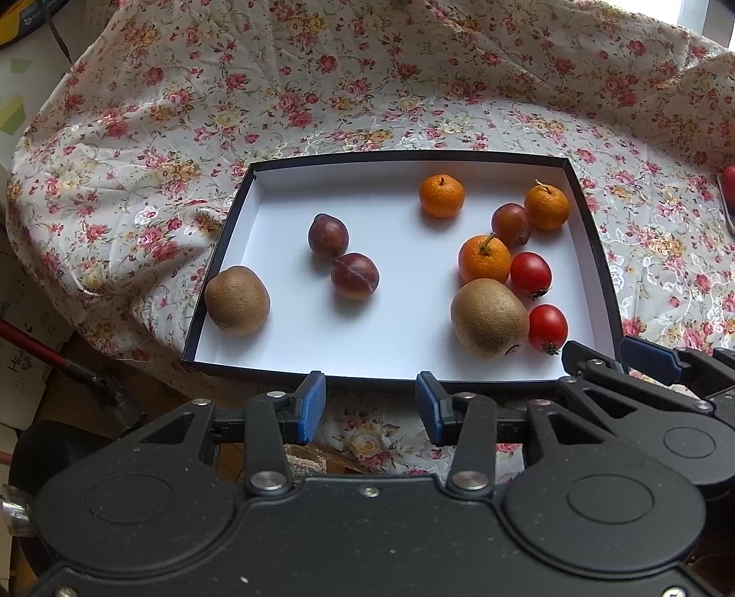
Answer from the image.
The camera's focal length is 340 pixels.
Question: Find the distance between the reddish fruit near column 547, row 322 and the camera. I need it in inches. A rough figure will do. Tell me briefly.
Answer: Somewhere near 9 inches.

Question: Guess how far the red fruit near column 356, row 276 is from the lens. I need it in inches. A rough figure will do. Tell me briefly.
Answer: Estimated at 10 inches.

Question: which of the kiwi near column 488, row 316 and the floral cloth near column 128, row 168 does the camera see from farther away
Tell me briefly.
Answer: The floral cloth is farther.

